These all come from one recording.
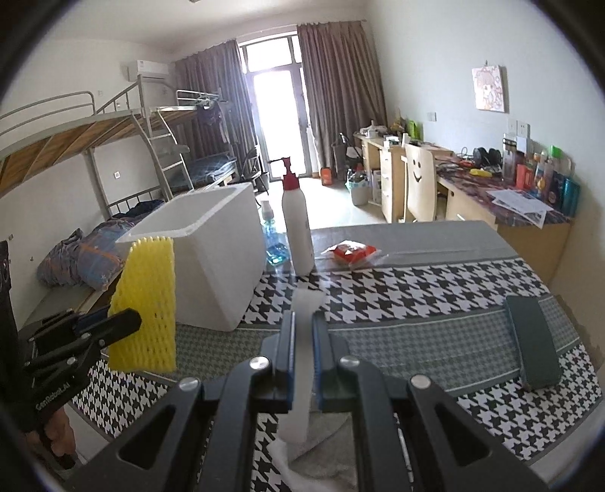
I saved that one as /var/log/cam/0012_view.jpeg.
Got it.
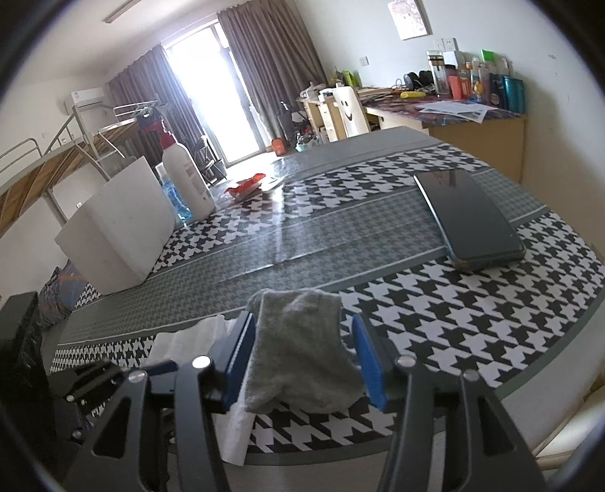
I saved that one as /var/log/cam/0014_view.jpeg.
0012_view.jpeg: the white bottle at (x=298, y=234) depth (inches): 14
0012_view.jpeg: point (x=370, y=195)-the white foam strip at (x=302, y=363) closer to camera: white foam strip at (x=302, y=363)
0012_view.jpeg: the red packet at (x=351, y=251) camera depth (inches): 15
